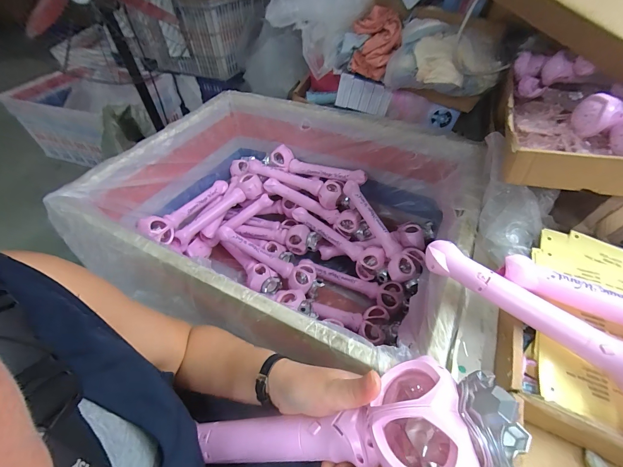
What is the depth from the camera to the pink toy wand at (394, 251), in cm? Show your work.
Opposite edges: (353, 181), (407, 281)
Physical size parallel to the image plane ~ 33.1 cm
Apparent size = sqrt((407 - 353)**2 + (281 - 181)**2) = 114 px
Focal length ~ 290 px
Distance = focal length * physical size / apparent size = 290 * 33.1 / 114 = 84.2 cm
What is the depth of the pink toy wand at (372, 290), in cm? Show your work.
Opposite edges: (302, 259), (403, 305)
Physical size parallel to the image plane ~ 33.7 cm
Apparent size = sqrt((403 - 302)**2 + (305 - 259)**2) = 111 px
Distance = focal length * physical size / apparent size = 290 * 33.7 / 111 = 88.0 cm
